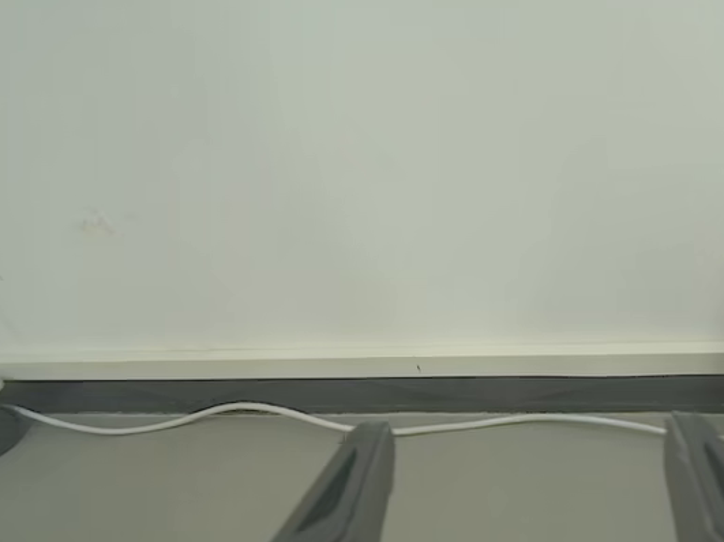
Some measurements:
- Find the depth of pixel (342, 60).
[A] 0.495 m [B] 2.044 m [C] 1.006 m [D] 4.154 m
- A
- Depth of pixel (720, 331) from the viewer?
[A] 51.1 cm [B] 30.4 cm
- A
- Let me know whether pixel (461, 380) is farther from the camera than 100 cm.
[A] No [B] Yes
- A
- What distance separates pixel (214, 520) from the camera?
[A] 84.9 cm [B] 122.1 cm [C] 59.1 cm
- C
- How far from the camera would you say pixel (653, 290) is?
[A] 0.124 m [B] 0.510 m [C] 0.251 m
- B
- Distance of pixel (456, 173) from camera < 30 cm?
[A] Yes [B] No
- B
